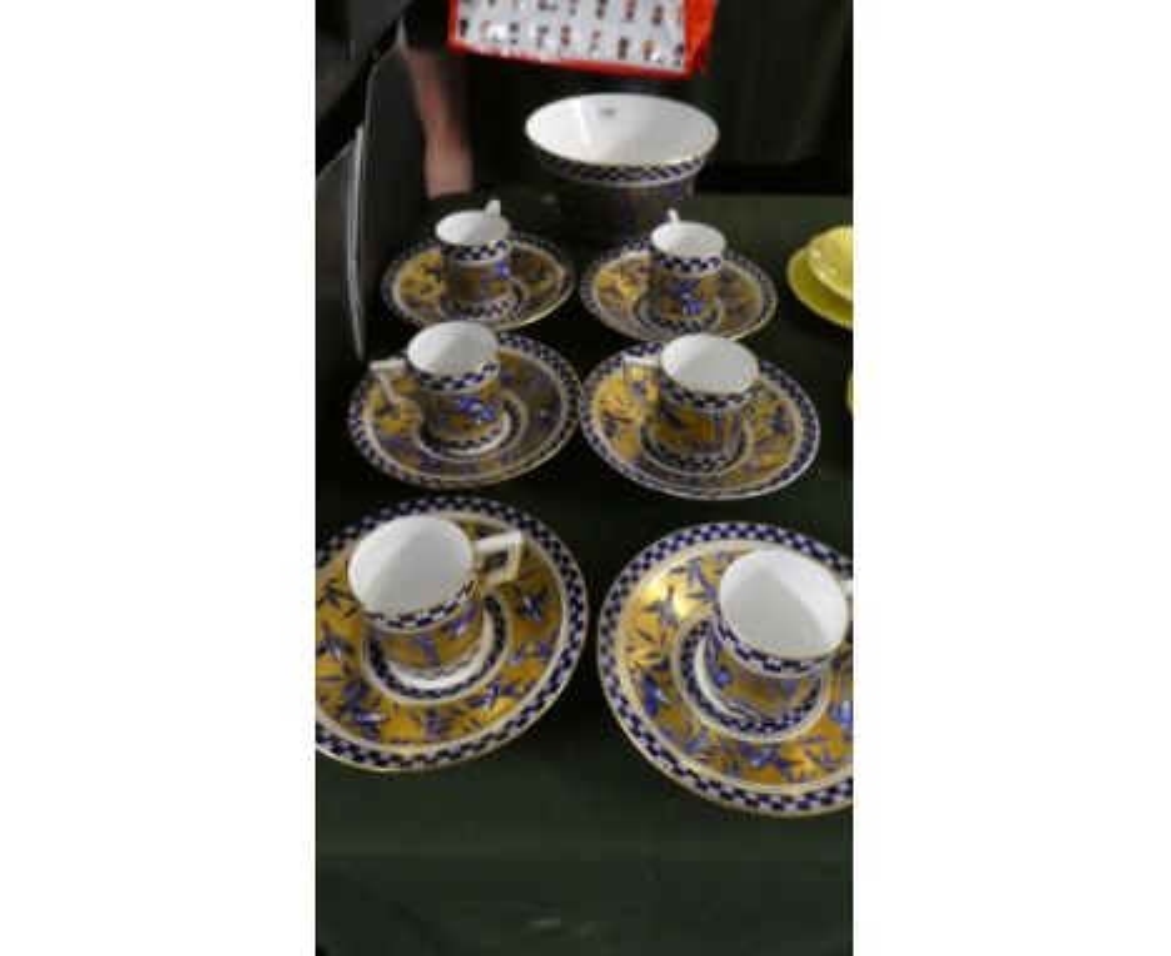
Q: How far is the yellow plate at column 816, row 294 from the white cup at column 429, row 586, in centimetres? A rough figure will do. Answer in a sentence.
A: The real-world distance between the yellow plate at column 816, row 294 and the white cup at column 429, row 586 is approximately 35 centimetres.
Q: depth of the saucer rim at column 634, row 717
I need it in centimetres. A rough figure will do. Answer in a sentence.
A: From where the picture was taken, the saucer rim at column 634, row 717 is about 52 centimetres away.
Q: For the log: distance between the stacked cup and saucer at column 736, row 666 and the saucer rim at column 634, row 717, in centimetres? A rough figure will do. Answer in a sentence.
A: The saucer rim at column 634, row 717 lies at a distance from the stacked cup and saucer at column 736, row 666 of about 5 centimetres.
Q: What's the camera depth reading for the yellow plate at column 816, row 294, in centimetres? A rough figure will do. Answer in a sentence.
A: The yellow plate at column 816, row 294 has a depth from the camera of 76 centimetres.
